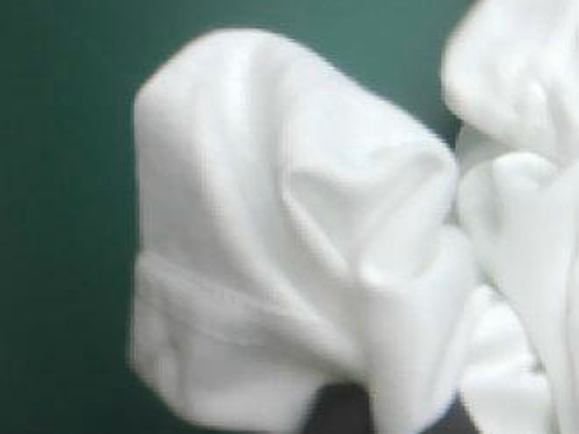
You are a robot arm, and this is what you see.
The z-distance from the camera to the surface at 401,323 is 114 mm.
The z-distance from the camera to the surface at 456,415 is 104 mm.
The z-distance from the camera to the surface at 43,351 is 226 mm.
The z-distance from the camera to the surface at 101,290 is 230 mm.
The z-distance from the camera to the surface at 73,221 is 236 mm.
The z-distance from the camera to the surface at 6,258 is 234 mm.
